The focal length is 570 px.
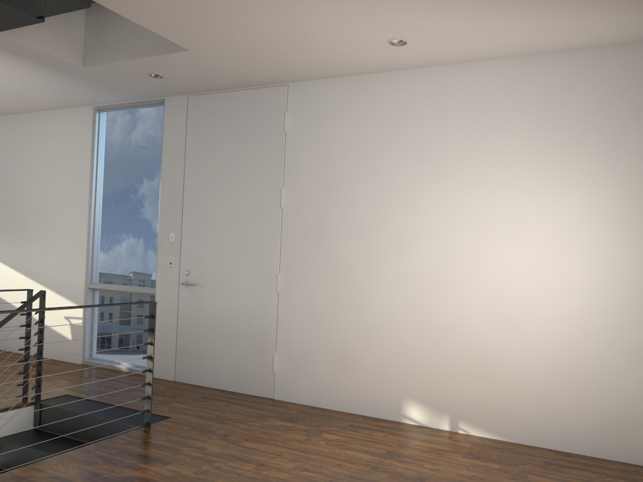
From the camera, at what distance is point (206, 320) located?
4246 mm

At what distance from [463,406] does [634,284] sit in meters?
1.15

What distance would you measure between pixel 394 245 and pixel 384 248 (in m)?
0.07

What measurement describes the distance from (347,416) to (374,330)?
57 centimetres

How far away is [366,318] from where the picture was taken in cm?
367

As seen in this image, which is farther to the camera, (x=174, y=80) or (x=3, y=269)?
(x=3, y=269)

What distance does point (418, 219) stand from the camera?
355 centimetres

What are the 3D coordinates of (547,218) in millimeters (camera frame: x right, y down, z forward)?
(1258, -128, 3211)

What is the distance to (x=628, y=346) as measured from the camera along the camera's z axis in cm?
300

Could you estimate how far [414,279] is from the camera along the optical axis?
3542 millimetres

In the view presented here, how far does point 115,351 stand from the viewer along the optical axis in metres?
4.79

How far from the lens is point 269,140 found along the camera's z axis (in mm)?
4068

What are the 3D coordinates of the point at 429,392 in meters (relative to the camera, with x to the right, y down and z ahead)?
(0.65, 0.92, 3.46)

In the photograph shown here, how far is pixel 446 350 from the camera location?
3.43 m

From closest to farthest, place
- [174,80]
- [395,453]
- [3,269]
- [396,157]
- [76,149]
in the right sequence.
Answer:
[395,453] → [396,157] → [174,80] → [76,149] → [3,269]

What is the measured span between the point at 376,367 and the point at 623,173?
1796 millimetres

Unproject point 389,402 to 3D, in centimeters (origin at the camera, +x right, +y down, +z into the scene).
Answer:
(43, 101, 357)

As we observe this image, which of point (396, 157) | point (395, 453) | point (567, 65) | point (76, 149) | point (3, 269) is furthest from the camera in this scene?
point (3, 269)

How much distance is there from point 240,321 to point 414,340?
1292mm

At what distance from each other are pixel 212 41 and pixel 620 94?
2.25m

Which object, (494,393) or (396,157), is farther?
(396,157)

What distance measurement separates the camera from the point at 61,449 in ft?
10.7

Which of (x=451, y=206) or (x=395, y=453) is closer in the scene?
(x=395, y=453)
